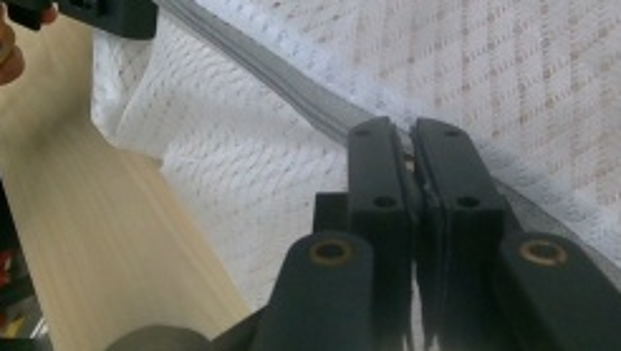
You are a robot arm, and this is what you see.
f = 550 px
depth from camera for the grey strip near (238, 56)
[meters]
0.172

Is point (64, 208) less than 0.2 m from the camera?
No

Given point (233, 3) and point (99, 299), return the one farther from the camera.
point (99, 299)

